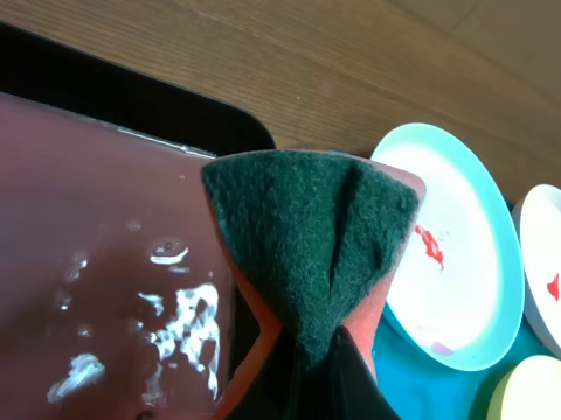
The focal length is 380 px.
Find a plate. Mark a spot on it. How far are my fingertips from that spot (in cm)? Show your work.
Where the fingertips would meet: pixel (308, 345), depth ≈ 9.5 cm
Plate: pixel (455, 299), depth ≈ 29.2 cm
Ahead = object depth − fingertip depth = 29.2 − 9.5 = 19.7 cm
Right of the fingertips ≈ 11.1 cm
Down from the fingertips ≈ 3.4 cm
Distance = √(ahead² + right² + down²) = √(19.7² + 11.1² + 3.4²) = 22.9 cm
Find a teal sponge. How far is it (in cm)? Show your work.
Pixel: (314, 214)
Edges: (245, 276), (390, 177)
Apparent span = √((390 − 245)² + (276 − 177)²) = 176 px
Actual span ≈ 4.2 cm
Distance from the camera = focal length × actual span ÷ apparent span = 380 × 4.2 ÷ 176 = 9.1 cm
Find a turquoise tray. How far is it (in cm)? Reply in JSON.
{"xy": [431, 391], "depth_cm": 25.4}
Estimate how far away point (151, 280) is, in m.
0.182
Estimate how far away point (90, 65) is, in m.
0.169
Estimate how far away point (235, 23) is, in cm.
29.1
